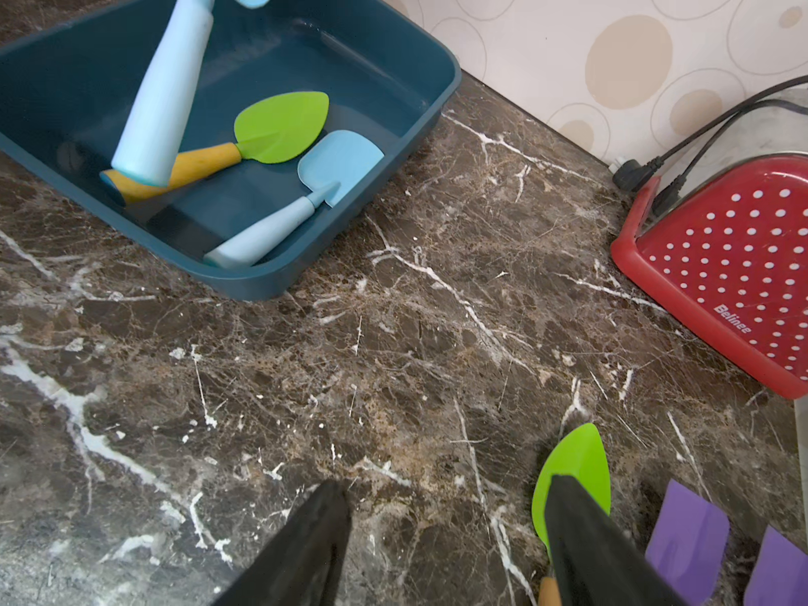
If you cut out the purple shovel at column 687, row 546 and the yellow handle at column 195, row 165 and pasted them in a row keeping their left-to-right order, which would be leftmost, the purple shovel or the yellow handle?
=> the yellow handle
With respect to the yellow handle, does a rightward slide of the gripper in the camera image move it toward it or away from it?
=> away from it
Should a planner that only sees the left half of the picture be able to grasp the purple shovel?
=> no
